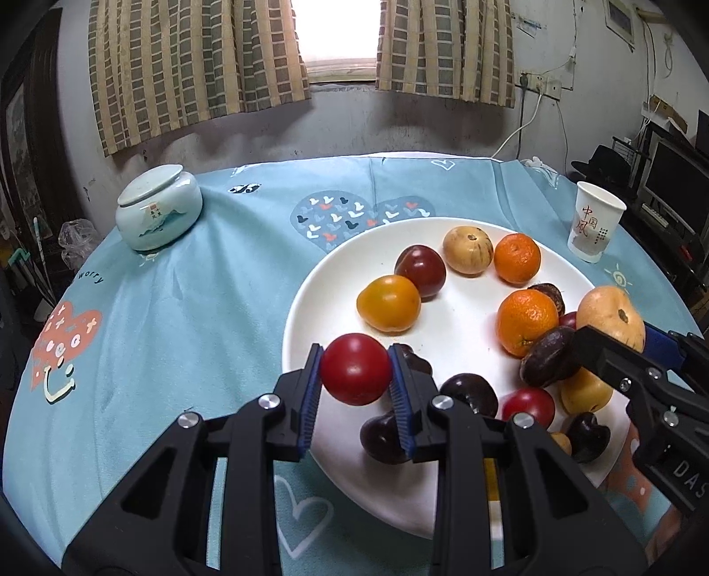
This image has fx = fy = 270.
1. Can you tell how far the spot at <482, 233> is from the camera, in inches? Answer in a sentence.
The depth of the spot at <482, 233> is 8.7 in.
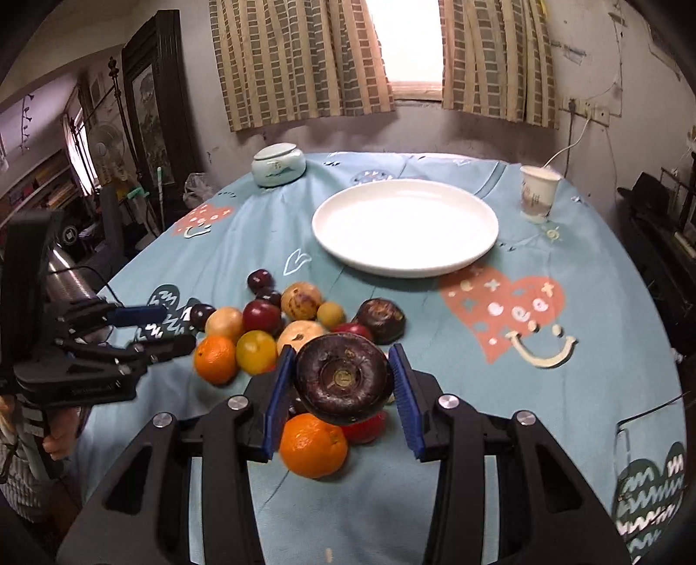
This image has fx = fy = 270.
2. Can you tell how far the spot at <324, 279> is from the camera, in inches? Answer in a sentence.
The depth of the spot at <324, 279> is 12.3 in.
